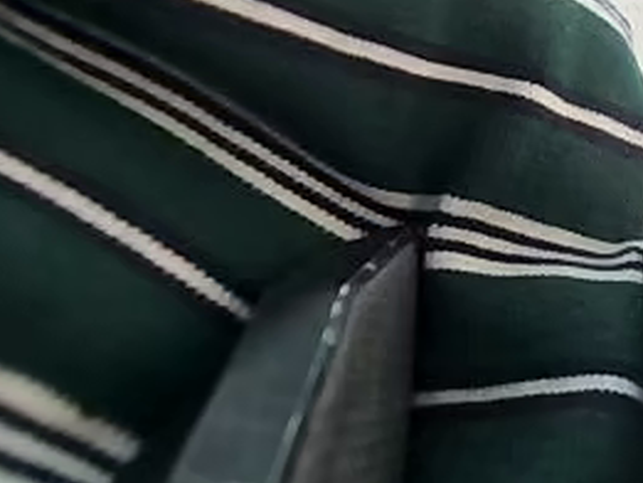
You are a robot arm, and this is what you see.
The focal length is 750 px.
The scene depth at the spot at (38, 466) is 7 cm.
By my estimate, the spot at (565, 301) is 9 cm from the camera.
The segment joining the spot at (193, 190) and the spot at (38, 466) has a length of 3 cm.
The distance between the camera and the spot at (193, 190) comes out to 9 cm.
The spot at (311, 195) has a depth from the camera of 10 cm.
